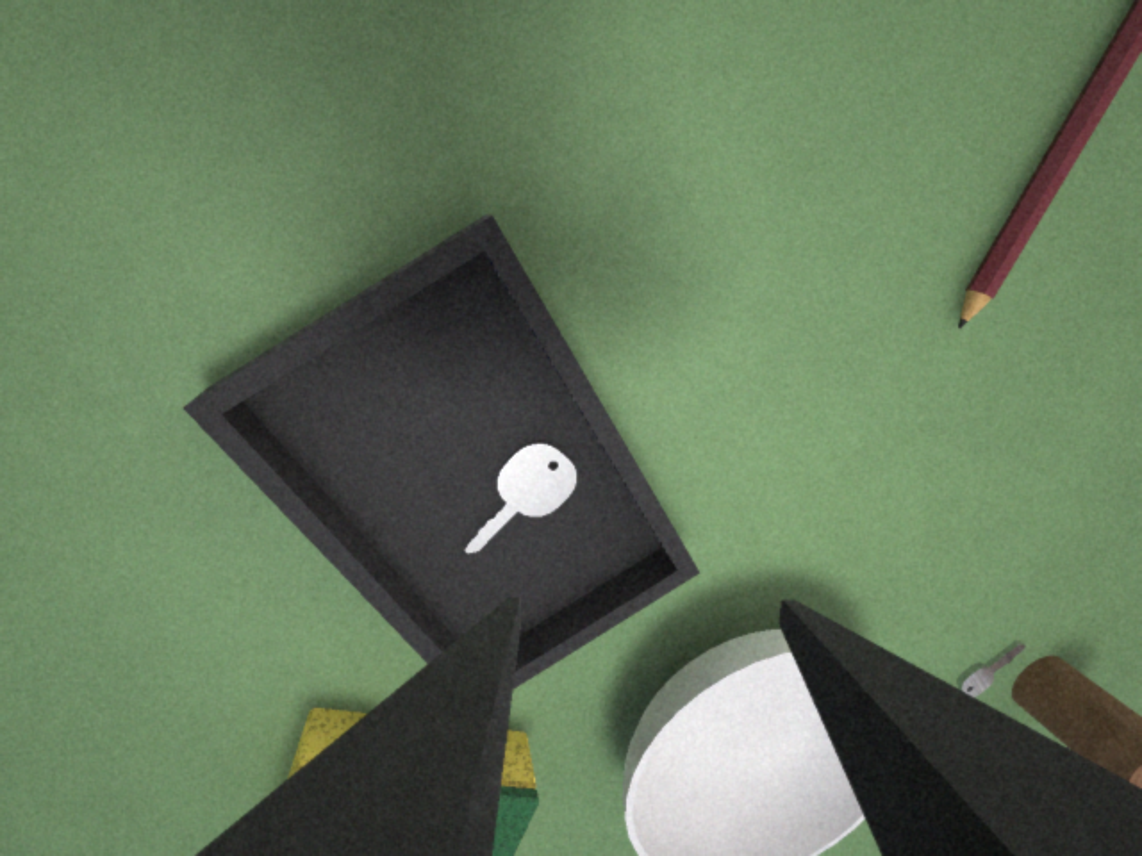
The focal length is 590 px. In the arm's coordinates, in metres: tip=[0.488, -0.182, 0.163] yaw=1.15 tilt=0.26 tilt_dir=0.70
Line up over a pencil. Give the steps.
Pencil: pixel (1057, 163)
Spot straight below the gripper: (550, 425)
Error right in the image ≈ 0.187 m
Error up in the image ≈ 0.089 m
Image right, in the arm's axes = (cos(yaw), sin(yaw)) = (cos(1.15), sin(1.15)) = (0.408, 0.913)
Image up, in the arm's axes = (-sin(yaw), cos(yaw)) = (-0.913, 0.408)
Move = error right · image right + error up · image up = 0.187 · (0.408, 0.913) + 0.089 · (-0.913, 0.408) = (-0.005, 0.207) m
New position = tip + move = (0.488, -0.182) + (-0.005, 0.207) = (0.483, 0.025) m
Distance to move = √((-0.005)² + 0.207²) = 0.207 m
Lined up before the move (within 0.02 m)? 0.207 ≥ 0.02, so no
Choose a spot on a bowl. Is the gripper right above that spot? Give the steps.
Bowl: pixel (736, 760)
Spot straight below the gripper: (550, 425)
Error right in the image ≈ 0.094 m
Error up in the image ≈ -0.188 m
Image right, in the arm's axes = (cos(yaw), sin(yaw)) = (cos(1.15), sin(1.15)) = (0.408, 0.913)
Image up, in the arm's axes = (-sin(yaw), cos(yaw)) = (-0.913, 0.408)
Move = error right · image right + error up · image up = 0.094 · (0.408, 0.913) + (-0.188) · (-0.913, 0.408) = (0.210, 0.009) m
New position = tip + move = (0.488, -0.182) + (0.210, 0.009) = (0.698, -0.173) m
Distance to move = √(0.210² + 0.009²) = 0.210 m
Lined up (within 0.02 m)? 0.210 ≥ 0.02, so no
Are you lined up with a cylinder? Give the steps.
Cylinder: pixel (1082, 716)
Spot straight below the gripper: (550, 425)
Error right in the image ≈ 0.269 m
Error up in the image ≈ -0.169 m
Image right, in the arm's axes = (cos(yaw), sin(yaw)) = (cos(1.15), sin(1.15)) = (0.408, 0.913)
Image up, in the arm's axes = (-sin(yaw), cos(yaw)) = (-0.913, 0.408)
Move = error right · image right + error up · image up = 0.269 · (0.408, 0.913) + (-0.169) · (-0.913, 0.408) = (0.264, 0.177) m
New position = tip + move = (0.488, -0.182) + (0.264, 0.177) = (0.752, -0.005) m
Distance to move = √(0.264² + 0.177²) = 0.318 m
Lined up (within 0.02 m)? 0.318 ≥ 0.02, so no
